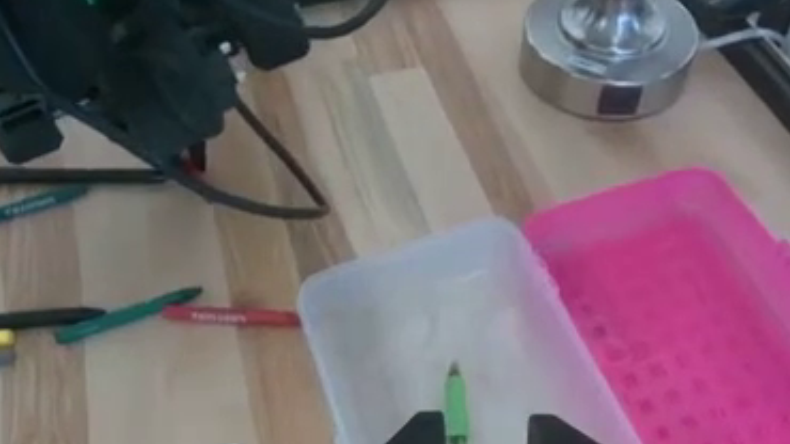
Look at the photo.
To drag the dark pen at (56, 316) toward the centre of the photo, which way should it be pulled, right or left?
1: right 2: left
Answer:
1
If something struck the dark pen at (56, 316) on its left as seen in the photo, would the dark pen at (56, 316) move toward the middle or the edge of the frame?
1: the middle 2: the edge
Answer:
1
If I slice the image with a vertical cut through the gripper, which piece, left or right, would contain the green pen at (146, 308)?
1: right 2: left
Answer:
2
